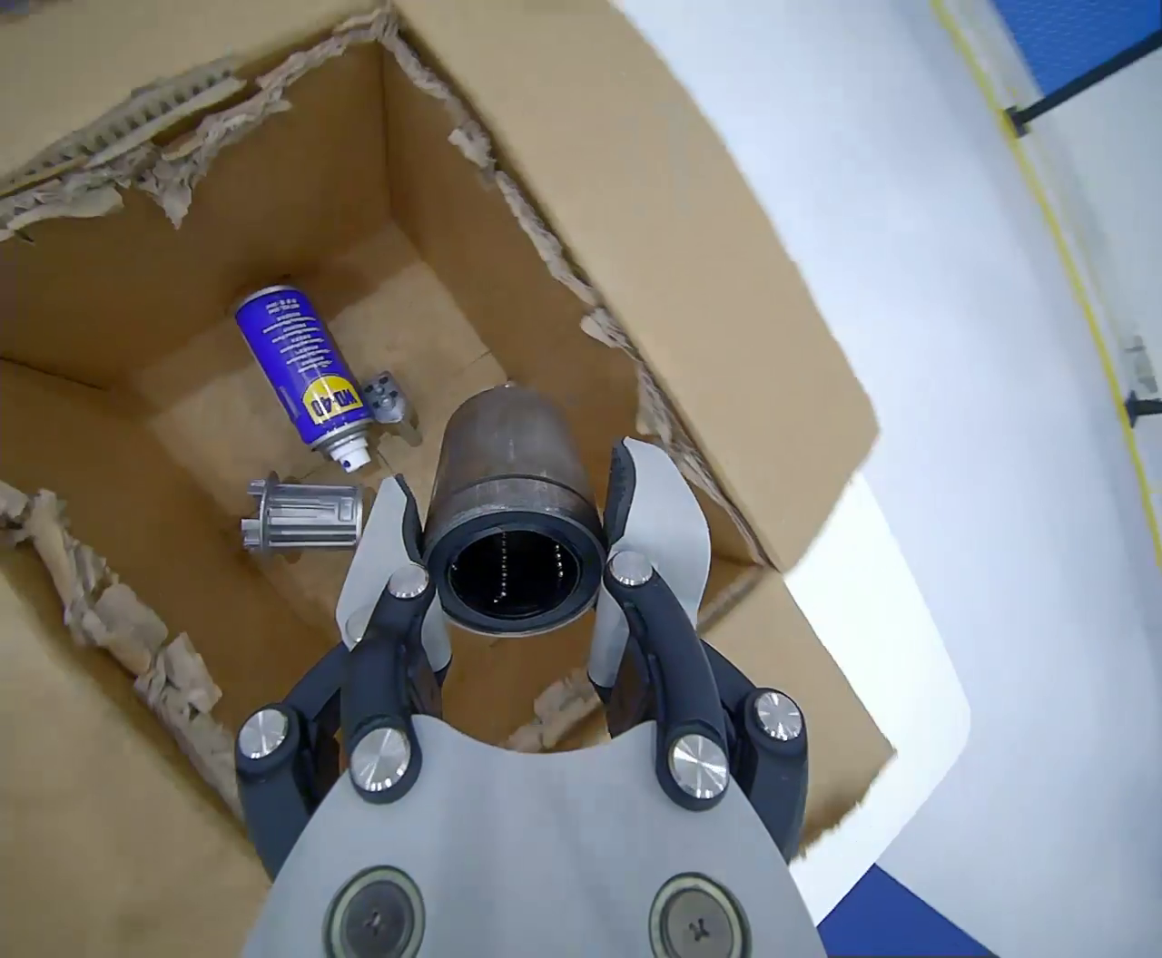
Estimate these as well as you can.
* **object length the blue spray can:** 5 inches
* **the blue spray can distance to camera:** 10 inches
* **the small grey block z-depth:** 12 inches
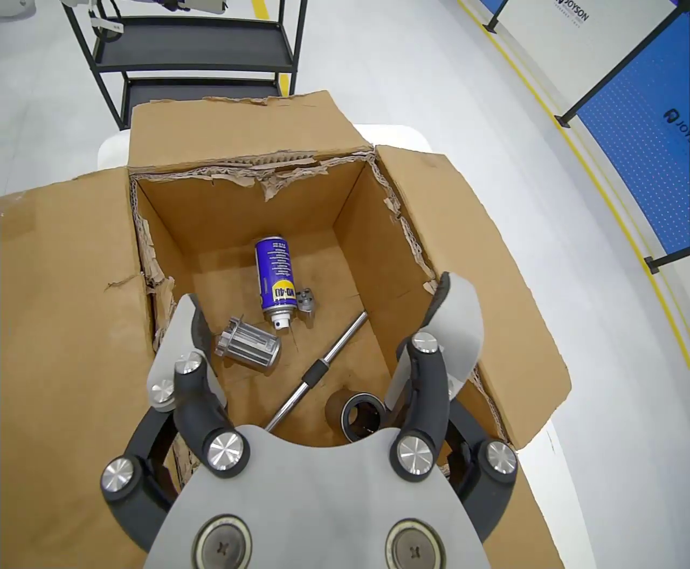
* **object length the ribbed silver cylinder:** 3 inches
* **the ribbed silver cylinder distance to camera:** 11 inches
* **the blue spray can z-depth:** 13 inches
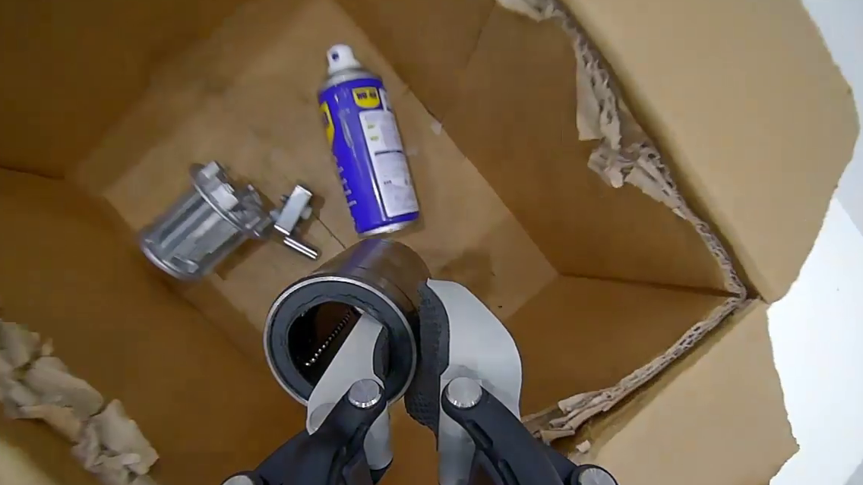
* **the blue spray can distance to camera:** 9 inches
